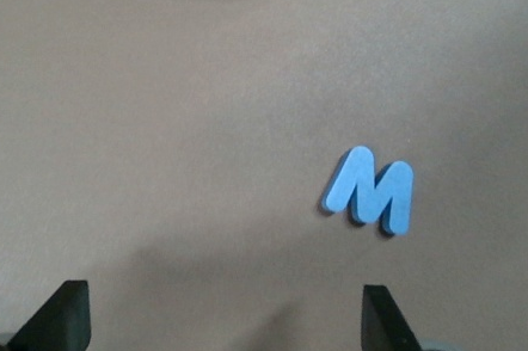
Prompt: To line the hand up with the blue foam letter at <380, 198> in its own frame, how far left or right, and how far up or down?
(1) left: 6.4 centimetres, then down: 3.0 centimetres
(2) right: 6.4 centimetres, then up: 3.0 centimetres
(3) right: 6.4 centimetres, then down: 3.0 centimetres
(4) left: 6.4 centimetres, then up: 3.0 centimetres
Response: 2

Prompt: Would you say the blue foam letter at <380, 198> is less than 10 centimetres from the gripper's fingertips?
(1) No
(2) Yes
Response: 2

